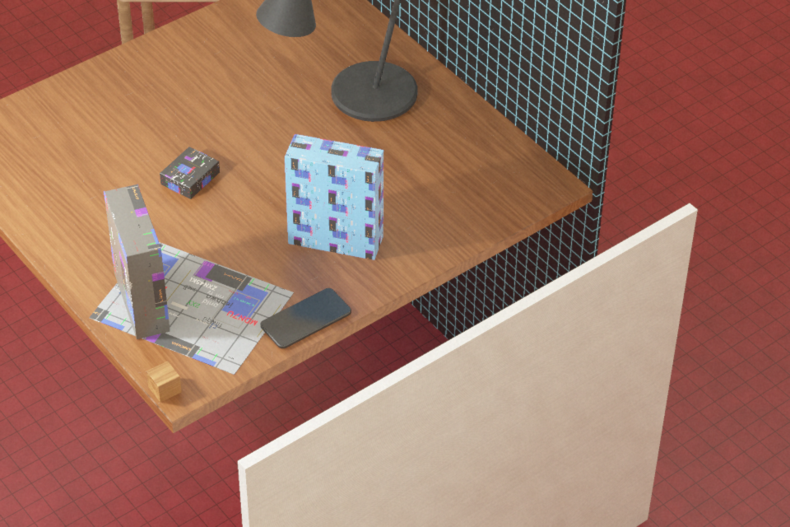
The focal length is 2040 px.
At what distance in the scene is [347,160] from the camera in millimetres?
3482

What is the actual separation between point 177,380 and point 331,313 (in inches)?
12.05

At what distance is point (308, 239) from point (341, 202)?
12.4cm

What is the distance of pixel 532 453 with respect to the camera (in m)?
3.682

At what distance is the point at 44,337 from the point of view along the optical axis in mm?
4498

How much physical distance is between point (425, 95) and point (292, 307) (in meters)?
0.614

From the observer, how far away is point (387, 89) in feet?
12.808

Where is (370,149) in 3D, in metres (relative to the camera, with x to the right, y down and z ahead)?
(-0.042, -0.196, 3.501)

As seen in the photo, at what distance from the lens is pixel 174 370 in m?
3.375

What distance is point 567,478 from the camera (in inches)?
150.66

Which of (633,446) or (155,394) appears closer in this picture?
(155,394)

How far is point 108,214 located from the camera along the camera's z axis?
3452 millimetres

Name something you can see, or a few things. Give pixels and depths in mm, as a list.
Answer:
- box (334, 196): 3523 mm

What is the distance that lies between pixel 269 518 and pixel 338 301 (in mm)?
450

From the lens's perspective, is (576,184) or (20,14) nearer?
(576,184)

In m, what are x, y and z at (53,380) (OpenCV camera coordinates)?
(-0.738, 0.252, 4.412)

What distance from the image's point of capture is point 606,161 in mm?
3689

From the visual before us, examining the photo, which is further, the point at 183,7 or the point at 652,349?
the point at 183,7
